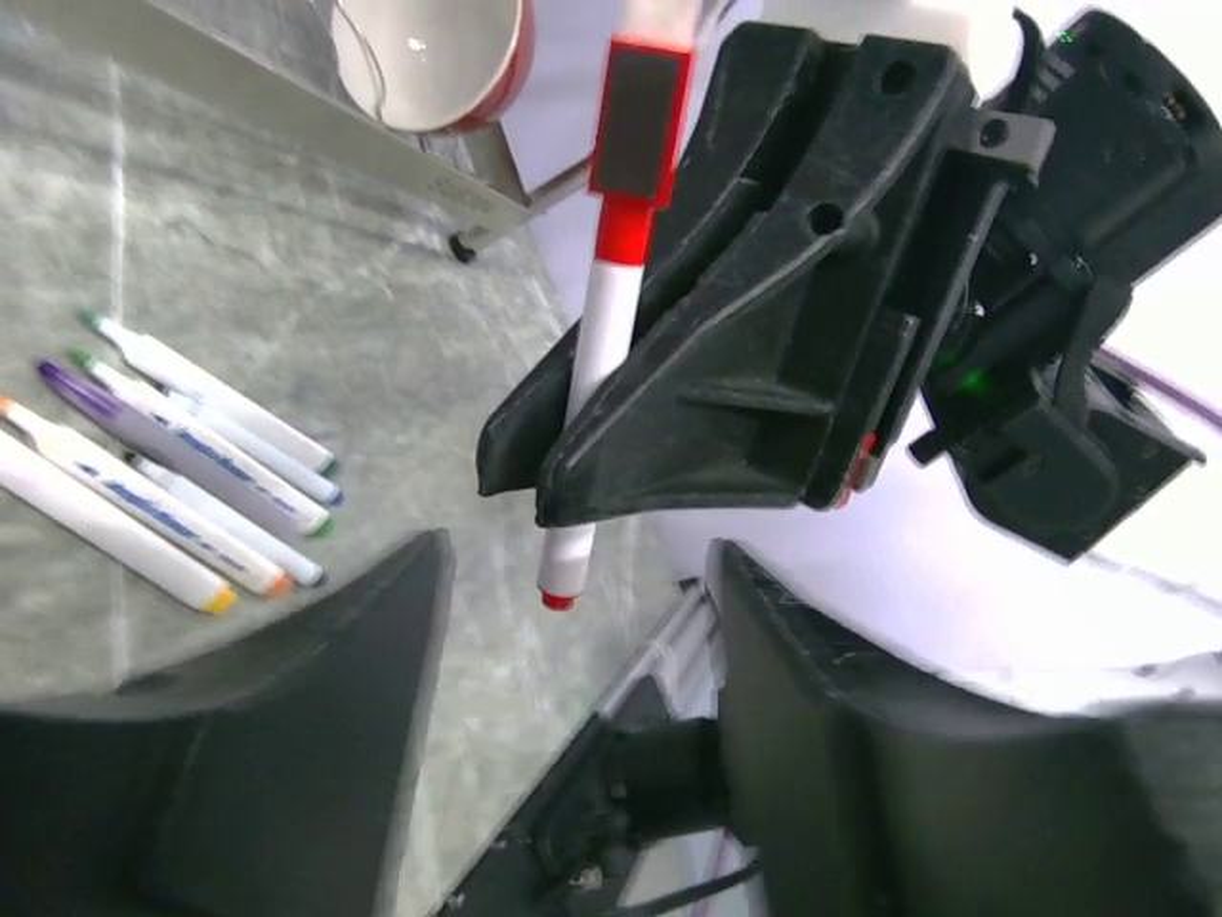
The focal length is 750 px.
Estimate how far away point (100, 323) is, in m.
0.26
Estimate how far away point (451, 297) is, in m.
0.50
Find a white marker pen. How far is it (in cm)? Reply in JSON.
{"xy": [308, 574], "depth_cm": 29.6}
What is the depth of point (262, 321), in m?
0.33
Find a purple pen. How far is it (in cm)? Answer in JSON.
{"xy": [188, 447], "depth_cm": 26.4}
